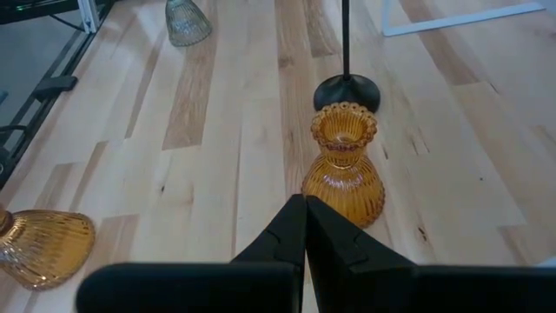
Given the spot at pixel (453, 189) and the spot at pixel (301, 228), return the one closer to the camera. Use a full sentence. Between the spot at pixel (453, 189) and the spot at pixel (301, 228), the one more in the foreground is the spot at pixel (301, 228).
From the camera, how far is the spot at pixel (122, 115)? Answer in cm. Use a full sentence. Measured from the camera, the spot at pixel (122, 115) is 34.9 cm away.
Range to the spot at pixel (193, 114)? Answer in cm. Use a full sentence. Seen from the camera, the spot at pixel (193, 114) lies at a depth of 32.8 cm.
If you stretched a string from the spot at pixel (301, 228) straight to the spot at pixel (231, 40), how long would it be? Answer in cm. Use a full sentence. The distance from the spot at pixel (301, 228) to the spot at pixel (231, 40) is 38.5 cm.
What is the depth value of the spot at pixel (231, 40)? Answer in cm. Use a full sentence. From the lens, the spot at pixel (231, 40) is about 40.5 cm away.
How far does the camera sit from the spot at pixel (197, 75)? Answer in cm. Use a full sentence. The camera is separated from the spot at pixel (197, 75) by 37.0 cm.
